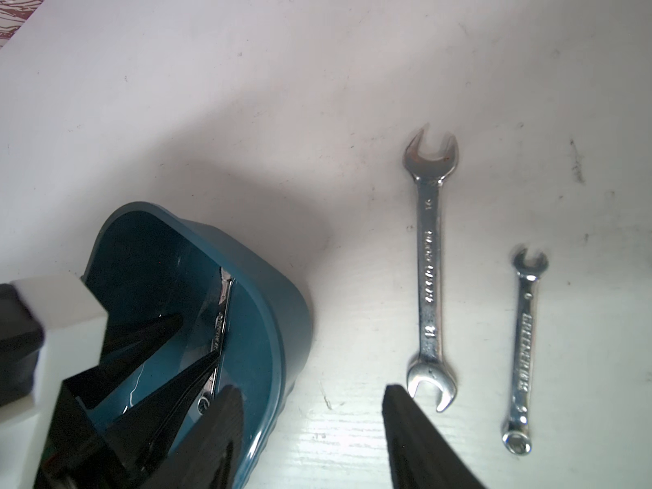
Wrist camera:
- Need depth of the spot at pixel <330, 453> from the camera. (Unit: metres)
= 0.19
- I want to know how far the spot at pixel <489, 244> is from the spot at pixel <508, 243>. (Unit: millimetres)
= 9
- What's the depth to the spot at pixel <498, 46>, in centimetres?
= 16
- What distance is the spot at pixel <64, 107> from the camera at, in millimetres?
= 310
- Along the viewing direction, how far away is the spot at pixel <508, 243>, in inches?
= 6
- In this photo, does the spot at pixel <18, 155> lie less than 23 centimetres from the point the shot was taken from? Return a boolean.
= false
